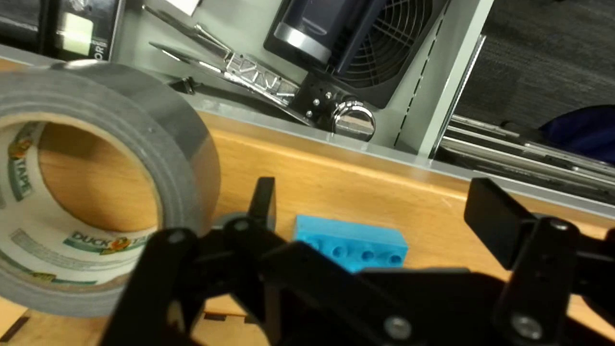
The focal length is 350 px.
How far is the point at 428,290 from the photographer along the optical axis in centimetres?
8.8

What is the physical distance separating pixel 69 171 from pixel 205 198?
0.089 metres

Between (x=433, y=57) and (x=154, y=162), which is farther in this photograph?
(x=433, y=57)

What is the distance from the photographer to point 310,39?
283 mm

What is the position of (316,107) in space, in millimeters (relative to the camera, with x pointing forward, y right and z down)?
(343, 8, -65)

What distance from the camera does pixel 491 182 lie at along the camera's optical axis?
0.151 m

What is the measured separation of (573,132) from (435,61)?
101.4 centimetres

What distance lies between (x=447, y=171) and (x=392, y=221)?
77 millimetres

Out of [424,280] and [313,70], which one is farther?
[313,70]

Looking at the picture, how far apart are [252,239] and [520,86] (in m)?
1.334

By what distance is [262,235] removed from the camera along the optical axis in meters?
0.109

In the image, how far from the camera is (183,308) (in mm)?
92

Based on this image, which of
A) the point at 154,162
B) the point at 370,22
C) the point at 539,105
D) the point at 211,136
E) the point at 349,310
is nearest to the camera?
the point at 349,310

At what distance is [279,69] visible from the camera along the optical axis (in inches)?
13.60

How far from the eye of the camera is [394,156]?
0.877 feet

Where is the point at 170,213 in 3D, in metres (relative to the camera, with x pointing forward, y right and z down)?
(0.157, -0.061, 0.017)

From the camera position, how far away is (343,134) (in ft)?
1.099

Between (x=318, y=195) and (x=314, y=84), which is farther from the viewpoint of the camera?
(x=314, y=84)

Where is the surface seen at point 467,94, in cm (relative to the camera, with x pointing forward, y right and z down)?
(118.6, 53.5, -26.8)

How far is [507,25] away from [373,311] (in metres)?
1.305

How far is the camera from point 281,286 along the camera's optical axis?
93mm

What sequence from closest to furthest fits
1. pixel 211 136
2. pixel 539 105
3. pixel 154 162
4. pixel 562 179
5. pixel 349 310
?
1. pixel 349 310
2. pixel 154 162
3. pixel 211 136
4. pixel 562 179
5. pixel 539 105

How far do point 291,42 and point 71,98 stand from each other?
0.610 feet
